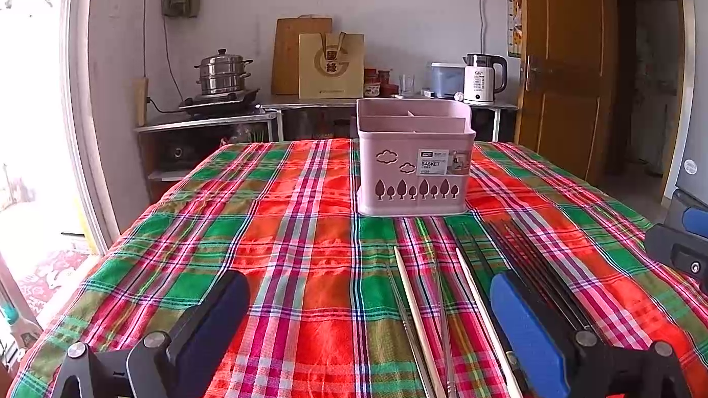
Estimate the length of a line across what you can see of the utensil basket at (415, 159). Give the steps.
Actual size ≈ 14.0 cm
Edge pixels: (360, 157), (471, 157)
Apparent size = 471 − 360 = 111 px
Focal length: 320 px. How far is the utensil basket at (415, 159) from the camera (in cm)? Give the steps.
Distance = focal length × actual size ÷ apparent size = 320 × 14.0 ÷ 111 = 40.4 cm
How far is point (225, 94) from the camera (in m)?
1.30
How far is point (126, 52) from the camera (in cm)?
102.2
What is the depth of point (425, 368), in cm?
19.1
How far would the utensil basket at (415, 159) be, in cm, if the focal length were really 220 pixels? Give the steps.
Distance = focal length × actual size ÷ apparent size = 220 × 14.0 ÷ 111 = 27.7 cm
